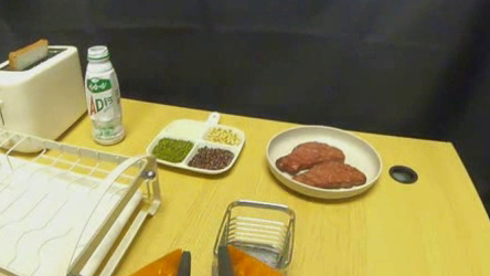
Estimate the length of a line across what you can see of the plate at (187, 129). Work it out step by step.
True size ~ 15.3 cm
Opposite edges: (159, 132), (240, 151)
Size in pixels = sqrt((240 - 159)**2 + (151 - 132)**2) = 83 px
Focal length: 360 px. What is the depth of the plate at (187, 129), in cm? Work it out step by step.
Depth = focal length * true size / size in pixels = 360 * 15.3 / 83 = 66.4 cm
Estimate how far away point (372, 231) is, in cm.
42.3
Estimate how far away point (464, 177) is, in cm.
51.8
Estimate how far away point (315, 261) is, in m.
0.383
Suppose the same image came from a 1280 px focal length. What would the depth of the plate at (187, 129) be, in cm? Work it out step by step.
Depth = focal length * true size / size in pixels = 1280 * 15.3 / 83 = 236.0 cm
